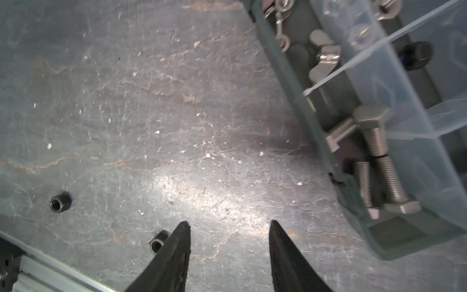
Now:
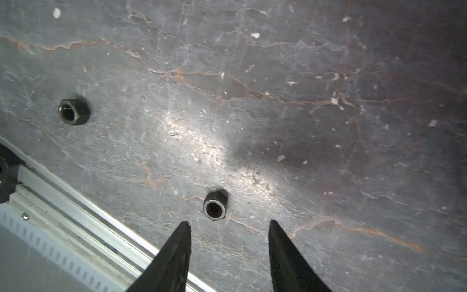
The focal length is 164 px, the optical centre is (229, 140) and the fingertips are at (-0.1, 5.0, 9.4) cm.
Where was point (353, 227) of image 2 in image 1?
[250, 232]
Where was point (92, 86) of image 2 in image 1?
[71, 183]
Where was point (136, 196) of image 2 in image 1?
[107, 255]
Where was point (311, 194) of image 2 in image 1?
[217, 217]
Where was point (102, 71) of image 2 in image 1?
[77, 172]
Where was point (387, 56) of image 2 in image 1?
[224, 126]
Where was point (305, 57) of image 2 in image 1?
[185, 137]
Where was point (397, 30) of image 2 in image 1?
[222, 113]
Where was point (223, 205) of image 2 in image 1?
[162, 241]
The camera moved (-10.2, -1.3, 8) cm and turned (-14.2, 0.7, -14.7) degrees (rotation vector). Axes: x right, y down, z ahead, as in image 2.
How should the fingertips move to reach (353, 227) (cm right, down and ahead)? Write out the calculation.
Match in image 1: (250, 232)
Lens distortion: small
Corrected for the turn = (250, 232) rotated by (14.2, -0.7, 14.7) degrees = (229, 186)
Parallax in x = 229 - 353 = -124 px
Pixels from centre = 229 - 229 = 0 px
Depth = (focal length * move right - pixels from centre * move ahead) / parallax = (164 * (-10.2) - 0 * 8) / (-124) = (-1672.8 - 0) / (-124) = -1672.8 / (-124) = 13.5 cm
Right of the camera: about 10.2 cm
Down from the camera: about 6.8 cm
From the fingertips = (right, down, depth) - fingertips = (10.2, 6.8, 13.5) - (-0.1, 5.0, 9.4) = (10.3, 1.8, 4.1) cm
If I closed now, would that point be between the fingertips? no
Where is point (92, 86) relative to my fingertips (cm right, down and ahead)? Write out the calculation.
Match in image 1: (71, 183)
Lens distortion: small
Corrected for the turn = (71, 183) rotated by (14.2, -0.7, 14.7) degrees = (67, 100)
Parallax in x = 67 - 92 = -25 px
Pixels from centre = 67 - 229 = -162 px
Depth = (focal length * move right - pixels from centre * move ahead) / parallax = (164 * (-10.2) - (-162) * 8) / (-25) = (-1672.8 - (-1296)) / (-25) = -376.8 / (-25) = 15.1 cm
Right of the camera: about -12.8 cm
Down from the camera: about -4.7 cm
From the fingertips = (right, down, depth) - fingertips = (-12.8, -4.7, 15.1) - (-0.1, 5.0, 9.4) = (-12.7, -9.7, 5.7) cm
If I closed now, would that point be between the fingertips? no
